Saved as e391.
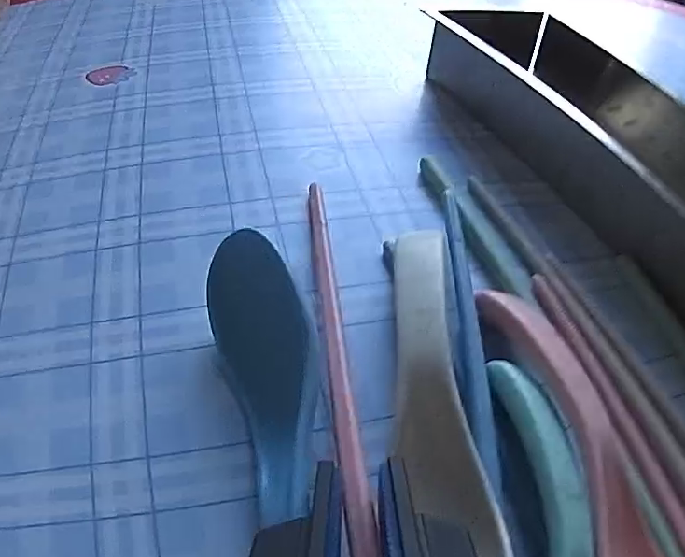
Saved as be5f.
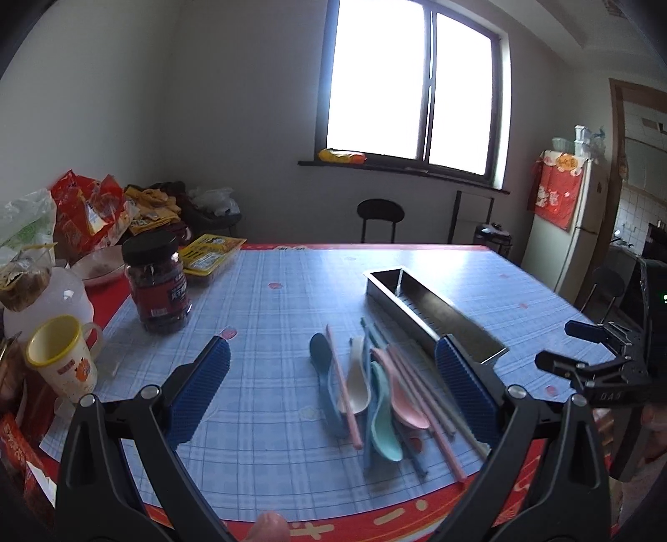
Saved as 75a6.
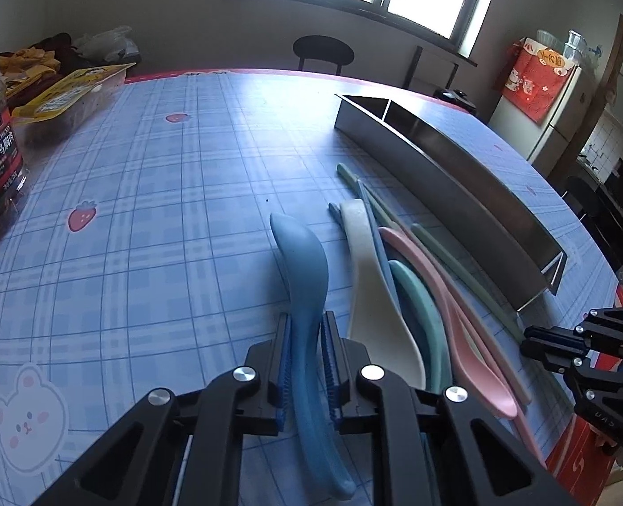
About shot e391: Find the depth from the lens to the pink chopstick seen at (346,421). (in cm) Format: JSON {"answer_cm": 13.7}
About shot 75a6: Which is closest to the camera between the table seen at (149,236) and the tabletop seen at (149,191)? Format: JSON {"answer": "table"}
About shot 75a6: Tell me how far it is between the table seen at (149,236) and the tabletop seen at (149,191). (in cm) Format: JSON {"answer_cm": 4.4}
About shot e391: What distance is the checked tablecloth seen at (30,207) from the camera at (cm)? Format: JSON {"answer_cm": 21.0}
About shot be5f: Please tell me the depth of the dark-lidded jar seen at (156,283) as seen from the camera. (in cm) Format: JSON {"answer_cm": 30.0}
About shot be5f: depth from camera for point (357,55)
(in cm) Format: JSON {"answer_cm": 114.1}
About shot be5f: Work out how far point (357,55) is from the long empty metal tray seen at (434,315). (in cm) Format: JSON {"answer_cm": 152.4}
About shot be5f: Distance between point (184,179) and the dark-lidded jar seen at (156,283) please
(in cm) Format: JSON {"answer_cm": 112.3}
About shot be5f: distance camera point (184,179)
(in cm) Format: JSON {"answer_cm": 114.8}
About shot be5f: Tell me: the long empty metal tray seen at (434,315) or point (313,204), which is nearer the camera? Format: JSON {"answer": "long empty metal tray seen at (434,315)"}
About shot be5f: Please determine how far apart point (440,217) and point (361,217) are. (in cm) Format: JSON {"answer_cm": 61.8}
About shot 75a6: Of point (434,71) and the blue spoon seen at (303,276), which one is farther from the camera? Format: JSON {"answer": "point (434,71)"}
